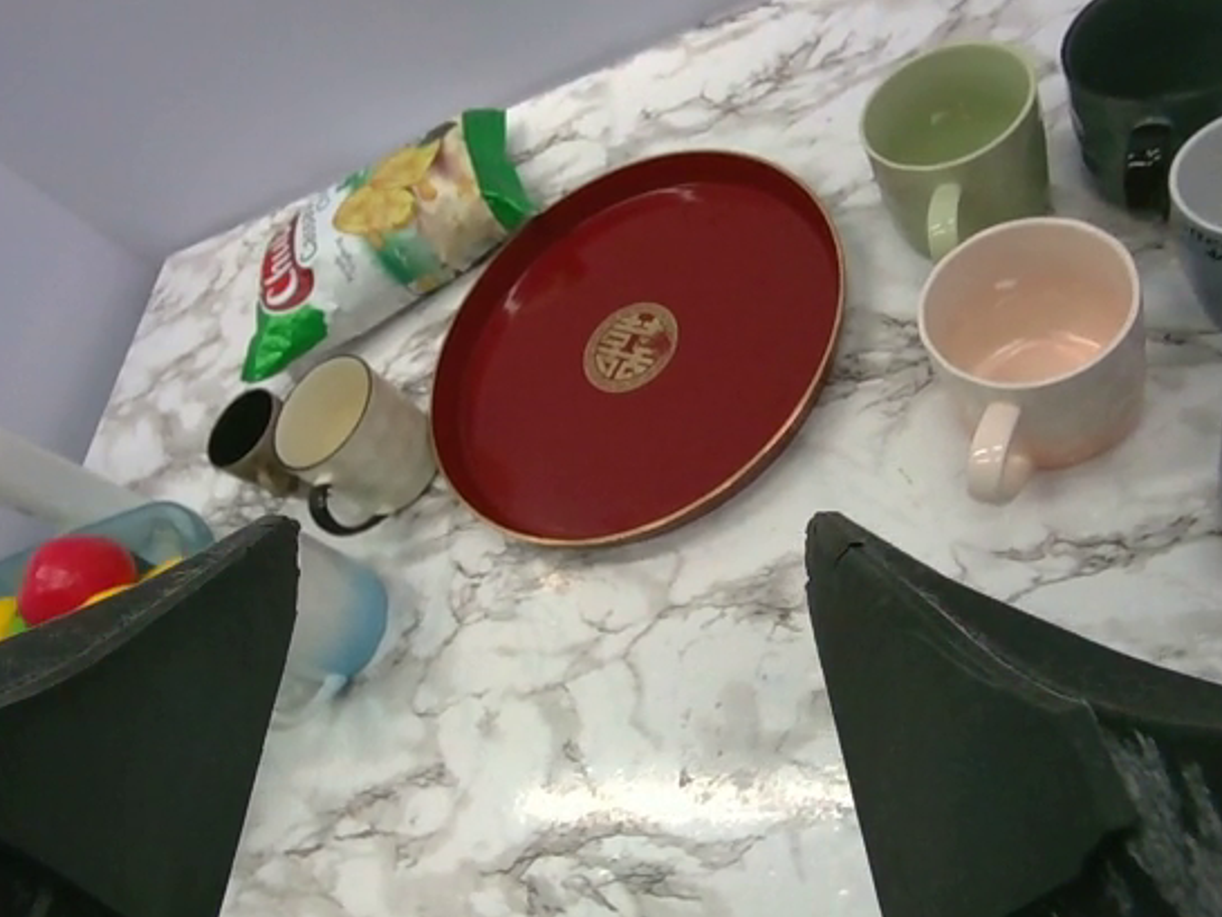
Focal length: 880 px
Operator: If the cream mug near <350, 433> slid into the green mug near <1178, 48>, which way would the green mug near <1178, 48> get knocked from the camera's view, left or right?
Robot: right
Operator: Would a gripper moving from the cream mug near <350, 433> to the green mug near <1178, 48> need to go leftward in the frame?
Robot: no
